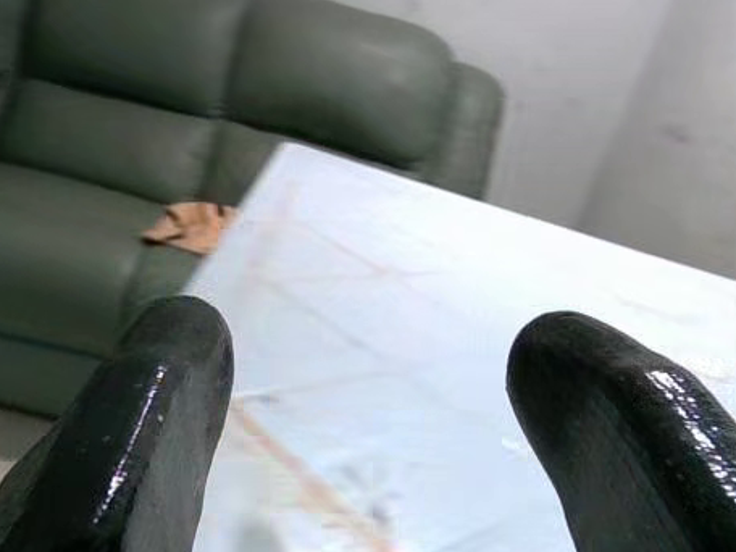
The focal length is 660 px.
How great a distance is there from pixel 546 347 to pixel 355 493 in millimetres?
192

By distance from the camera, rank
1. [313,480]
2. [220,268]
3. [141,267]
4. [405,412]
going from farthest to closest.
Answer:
[141,267]
[220,268]
[405,412]
[313,480]

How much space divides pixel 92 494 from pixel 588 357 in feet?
0.198

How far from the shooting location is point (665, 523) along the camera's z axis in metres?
0.066

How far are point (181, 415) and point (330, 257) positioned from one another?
44.2cm

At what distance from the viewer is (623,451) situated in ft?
0.242

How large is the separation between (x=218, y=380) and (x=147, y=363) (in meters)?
0.021

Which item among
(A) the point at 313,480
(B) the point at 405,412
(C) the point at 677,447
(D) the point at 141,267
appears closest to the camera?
(C) the point at 677,447

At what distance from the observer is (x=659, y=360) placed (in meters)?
0.081

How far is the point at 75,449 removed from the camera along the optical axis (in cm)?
6.2

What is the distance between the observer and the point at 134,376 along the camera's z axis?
0.235ft

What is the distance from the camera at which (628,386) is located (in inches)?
3.01

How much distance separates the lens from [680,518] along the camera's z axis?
0.064 m

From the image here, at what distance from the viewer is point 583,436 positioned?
0.084m

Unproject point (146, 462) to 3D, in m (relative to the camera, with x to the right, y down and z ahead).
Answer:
(-0.021, 0.018, 0.062)

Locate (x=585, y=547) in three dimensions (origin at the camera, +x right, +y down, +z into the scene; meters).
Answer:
(0.027, 0.034, 0.082)

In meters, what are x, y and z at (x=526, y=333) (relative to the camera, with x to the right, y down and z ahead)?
(0.024, 0.009, 0.102)

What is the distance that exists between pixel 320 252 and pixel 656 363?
44.7cm

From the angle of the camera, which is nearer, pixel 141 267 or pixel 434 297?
pixel 434 297

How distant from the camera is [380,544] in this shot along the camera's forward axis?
24.5 centimetres

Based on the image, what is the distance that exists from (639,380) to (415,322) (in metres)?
0.376

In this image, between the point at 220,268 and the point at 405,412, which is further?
the point at 220,268
